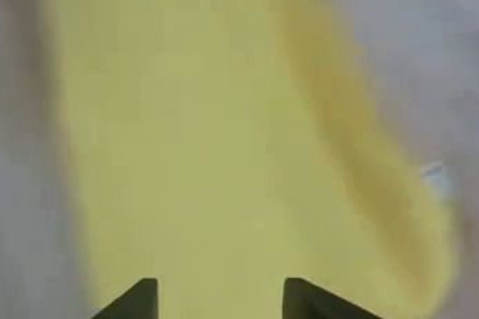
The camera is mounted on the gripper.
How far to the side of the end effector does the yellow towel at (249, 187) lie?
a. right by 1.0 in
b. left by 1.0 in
a
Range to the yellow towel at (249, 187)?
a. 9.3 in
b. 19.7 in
a
